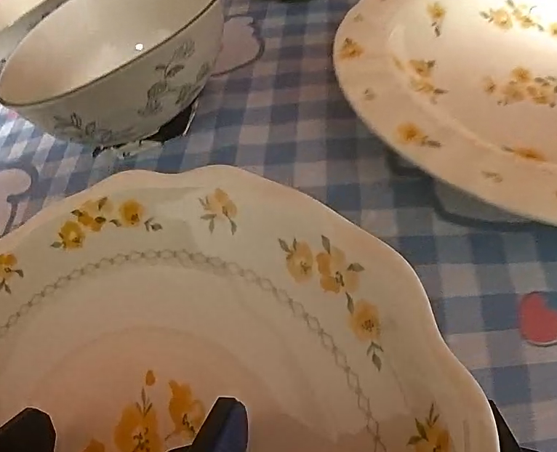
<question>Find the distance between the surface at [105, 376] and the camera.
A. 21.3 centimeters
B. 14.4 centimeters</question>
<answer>B</answer>
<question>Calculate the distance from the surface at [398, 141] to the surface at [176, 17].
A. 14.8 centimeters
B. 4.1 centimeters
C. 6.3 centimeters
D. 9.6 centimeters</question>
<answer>A</answer>
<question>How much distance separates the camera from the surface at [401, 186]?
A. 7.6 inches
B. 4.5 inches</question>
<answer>A</answer>
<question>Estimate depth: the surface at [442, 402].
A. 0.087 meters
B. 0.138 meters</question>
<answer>A</answer>
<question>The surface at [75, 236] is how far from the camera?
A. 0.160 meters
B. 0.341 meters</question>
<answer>A</answer>
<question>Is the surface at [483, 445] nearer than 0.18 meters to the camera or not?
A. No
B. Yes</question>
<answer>B</answer>
